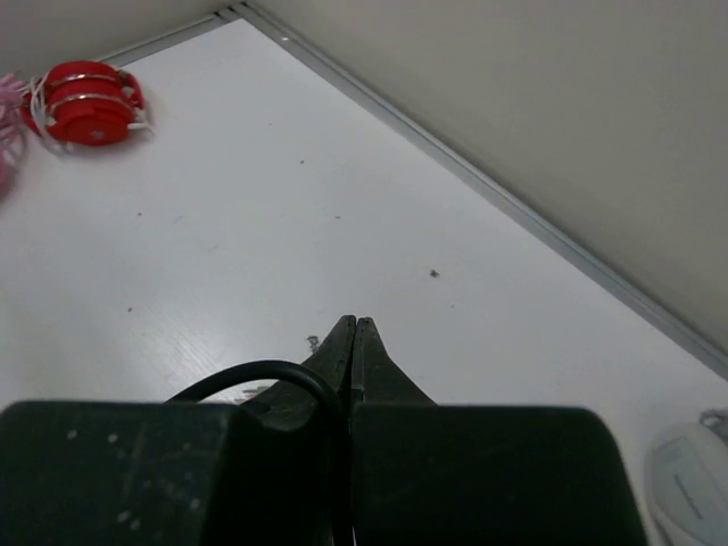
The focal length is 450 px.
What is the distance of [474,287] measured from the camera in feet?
1.761

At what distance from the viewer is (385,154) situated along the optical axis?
2.091ft

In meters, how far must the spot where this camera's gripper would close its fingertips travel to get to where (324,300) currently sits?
0.362

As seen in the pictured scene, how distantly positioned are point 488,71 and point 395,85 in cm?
17.9

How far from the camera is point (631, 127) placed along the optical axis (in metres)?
0.464

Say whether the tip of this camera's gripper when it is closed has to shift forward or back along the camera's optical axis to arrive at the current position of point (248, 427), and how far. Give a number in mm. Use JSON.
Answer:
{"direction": "back", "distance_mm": 111}

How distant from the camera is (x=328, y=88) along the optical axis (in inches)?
27.61

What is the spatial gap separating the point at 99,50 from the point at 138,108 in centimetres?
22.0

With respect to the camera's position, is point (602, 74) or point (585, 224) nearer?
point (602, 74)

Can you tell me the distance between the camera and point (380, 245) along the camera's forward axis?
0.555 metres

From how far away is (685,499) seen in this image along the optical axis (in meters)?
0.380

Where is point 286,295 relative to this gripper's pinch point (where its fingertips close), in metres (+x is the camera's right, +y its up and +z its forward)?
(-0.094, -0.010, 0.357)

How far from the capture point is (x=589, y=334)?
0.518 meters

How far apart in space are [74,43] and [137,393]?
583 millimetres

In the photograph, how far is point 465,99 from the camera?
1.977 ft

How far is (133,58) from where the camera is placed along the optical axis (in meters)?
0.699

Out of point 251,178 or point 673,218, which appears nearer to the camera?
point 673,218

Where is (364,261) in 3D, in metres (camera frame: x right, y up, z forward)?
(-0.012, 0.011, 0.540)

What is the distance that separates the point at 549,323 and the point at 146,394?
0.442 metres

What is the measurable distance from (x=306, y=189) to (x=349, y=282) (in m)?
0.151

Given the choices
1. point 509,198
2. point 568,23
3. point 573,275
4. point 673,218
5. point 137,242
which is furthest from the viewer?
point 509,198

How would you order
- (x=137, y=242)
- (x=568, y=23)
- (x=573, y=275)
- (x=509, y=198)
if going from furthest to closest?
(x=509, y=198) → (x=573, y=275) → (x=137, y=242) → (x=568, y=23)

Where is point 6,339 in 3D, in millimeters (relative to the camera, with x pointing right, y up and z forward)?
(-374, -71, 449)

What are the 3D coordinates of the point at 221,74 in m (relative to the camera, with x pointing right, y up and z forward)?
(-0.239, 0.305, 0.692)

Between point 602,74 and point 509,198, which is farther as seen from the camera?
point 509,198

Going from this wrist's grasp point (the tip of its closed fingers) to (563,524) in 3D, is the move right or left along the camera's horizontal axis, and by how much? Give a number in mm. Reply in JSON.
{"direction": "right", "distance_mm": 18}

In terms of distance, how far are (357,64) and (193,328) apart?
19.47 inches
